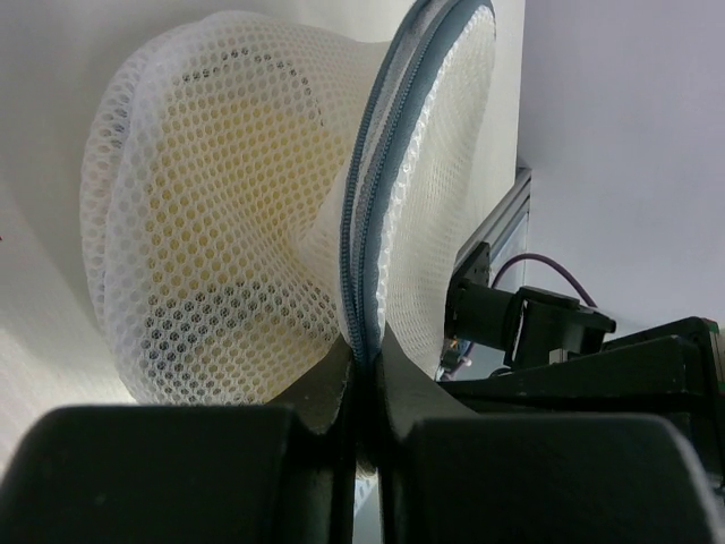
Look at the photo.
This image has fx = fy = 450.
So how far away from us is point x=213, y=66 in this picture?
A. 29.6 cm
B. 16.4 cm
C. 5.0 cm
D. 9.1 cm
B
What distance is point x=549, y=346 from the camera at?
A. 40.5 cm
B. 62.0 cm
A
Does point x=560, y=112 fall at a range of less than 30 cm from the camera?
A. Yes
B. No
B
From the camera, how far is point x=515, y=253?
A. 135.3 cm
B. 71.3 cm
B
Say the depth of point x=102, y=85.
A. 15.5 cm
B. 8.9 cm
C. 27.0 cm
A
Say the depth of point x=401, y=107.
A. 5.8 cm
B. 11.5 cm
B
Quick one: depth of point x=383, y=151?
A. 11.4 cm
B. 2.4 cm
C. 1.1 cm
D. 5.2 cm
A
